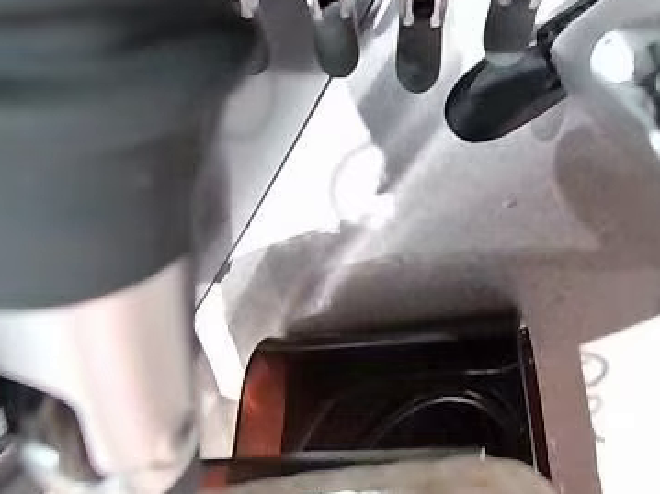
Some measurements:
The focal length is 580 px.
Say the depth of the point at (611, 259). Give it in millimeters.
565
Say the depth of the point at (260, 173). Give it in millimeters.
608
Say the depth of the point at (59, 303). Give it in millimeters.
73
